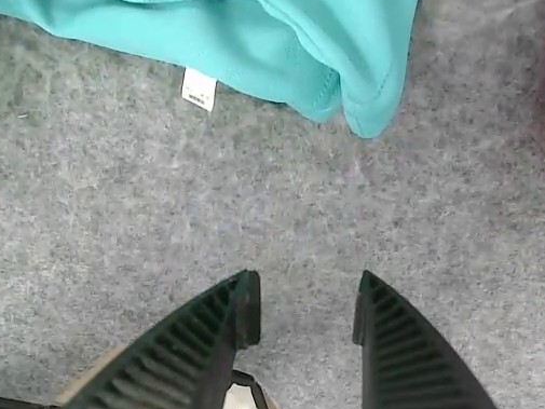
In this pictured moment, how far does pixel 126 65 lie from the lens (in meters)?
0.208

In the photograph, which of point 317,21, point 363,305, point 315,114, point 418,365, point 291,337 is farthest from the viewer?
point 291,337

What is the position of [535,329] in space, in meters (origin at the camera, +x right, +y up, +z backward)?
(0.137, -0.065, -0.249)

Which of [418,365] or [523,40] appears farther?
[523,40]

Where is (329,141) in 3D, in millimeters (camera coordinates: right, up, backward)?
(26, 28, -217)

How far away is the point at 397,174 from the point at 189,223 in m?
0.100

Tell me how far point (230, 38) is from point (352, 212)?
96mm

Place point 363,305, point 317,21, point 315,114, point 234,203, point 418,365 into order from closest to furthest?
point 418,365
point 363,305
point 317,21
point 315,114
point 234,203

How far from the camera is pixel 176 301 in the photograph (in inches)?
9.78

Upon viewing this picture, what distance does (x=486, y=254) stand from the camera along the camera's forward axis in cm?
23.4

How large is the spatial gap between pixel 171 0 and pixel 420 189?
133 millimetres

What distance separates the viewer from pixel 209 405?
0.097 m

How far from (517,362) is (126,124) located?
0.232 m

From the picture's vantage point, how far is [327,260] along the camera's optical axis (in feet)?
0.779

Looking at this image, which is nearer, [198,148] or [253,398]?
[198,148]

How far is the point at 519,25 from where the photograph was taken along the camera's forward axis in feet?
0.650

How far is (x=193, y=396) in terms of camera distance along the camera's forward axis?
88 mm

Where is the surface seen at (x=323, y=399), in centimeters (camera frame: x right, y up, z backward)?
(2.8, -10.8, -26.7)

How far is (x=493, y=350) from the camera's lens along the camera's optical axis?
25.3cm

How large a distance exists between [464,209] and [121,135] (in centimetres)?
16.1

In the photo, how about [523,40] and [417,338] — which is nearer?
[417,338]

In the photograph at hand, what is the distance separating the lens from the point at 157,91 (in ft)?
0.694

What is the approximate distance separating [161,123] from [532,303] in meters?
0.203
